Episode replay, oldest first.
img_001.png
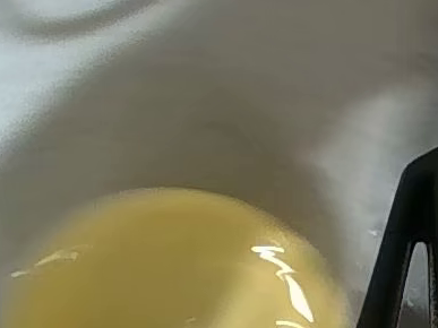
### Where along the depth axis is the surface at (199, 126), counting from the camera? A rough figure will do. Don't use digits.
Thirty-one centimetres

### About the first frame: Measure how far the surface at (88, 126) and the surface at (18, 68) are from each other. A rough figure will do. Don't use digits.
Three centimetres

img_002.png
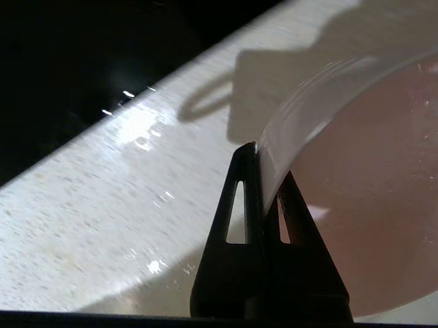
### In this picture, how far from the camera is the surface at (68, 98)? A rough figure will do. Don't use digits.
Nineteen centimetres

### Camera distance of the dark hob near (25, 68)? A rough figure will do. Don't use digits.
Eighteen centimetres

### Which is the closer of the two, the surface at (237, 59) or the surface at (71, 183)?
The surface at (237, 59)

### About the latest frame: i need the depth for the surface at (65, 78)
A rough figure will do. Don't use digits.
Eighteen centimetres

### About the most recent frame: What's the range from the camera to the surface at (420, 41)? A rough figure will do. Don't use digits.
Eighteen centimetres

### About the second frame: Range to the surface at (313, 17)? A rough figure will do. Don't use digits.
Seventeen centimetres

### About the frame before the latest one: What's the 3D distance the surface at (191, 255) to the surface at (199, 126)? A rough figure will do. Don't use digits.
Five centimetres

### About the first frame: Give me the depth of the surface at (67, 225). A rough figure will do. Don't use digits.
Thirty-one centimetres

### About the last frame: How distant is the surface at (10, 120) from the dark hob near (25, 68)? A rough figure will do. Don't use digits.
Four centimetres

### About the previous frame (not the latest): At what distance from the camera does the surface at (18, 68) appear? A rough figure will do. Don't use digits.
Thirty-one centimetres

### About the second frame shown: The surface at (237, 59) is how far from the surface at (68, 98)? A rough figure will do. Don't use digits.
Eleven centimetres

